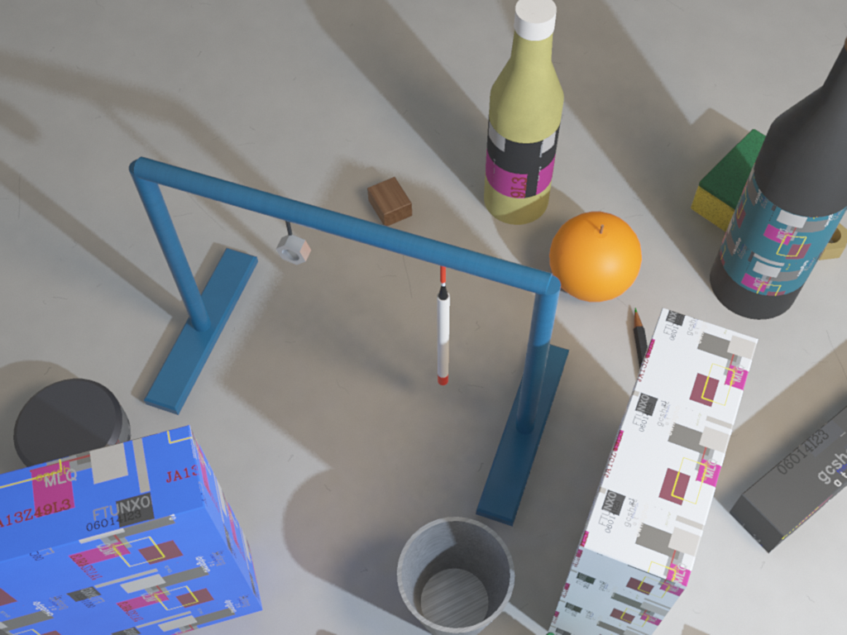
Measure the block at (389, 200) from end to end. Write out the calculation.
Physical span ≈ 3.9 cm
Edge pixels: (379, 183), (401, 220)
Apparent span = √((401 − 379)² + (220 − 183)²) = 43 px
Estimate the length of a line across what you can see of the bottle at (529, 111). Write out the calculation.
Physical span ≈ 5.8 cm
Edge pixels: (489, 109), (560, 114)
Apparent span = √((560 − 489)² + (114 − 109)²) = 71 px
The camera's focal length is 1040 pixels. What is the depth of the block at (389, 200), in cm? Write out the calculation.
Depth = focal length × physical span / apparent span = 1040 × 3.9 / 43 = 94.3 cm
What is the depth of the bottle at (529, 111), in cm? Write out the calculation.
Depth = focal length × physical span / apparent span = 1040 × 5.8 / 71 = 85.0 cm
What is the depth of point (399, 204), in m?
0.937
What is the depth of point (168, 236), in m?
0.763
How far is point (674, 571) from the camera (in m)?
0.582
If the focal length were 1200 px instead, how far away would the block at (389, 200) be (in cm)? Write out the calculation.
Depth = focal length × physical span / apparent span = 1200 × 3.9 / 43 = 108.8 cm
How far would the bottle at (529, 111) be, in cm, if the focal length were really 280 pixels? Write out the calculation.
Depth = focal length × physical span / apparent span = 280 × 5.8 / 71 = 22.9 cm
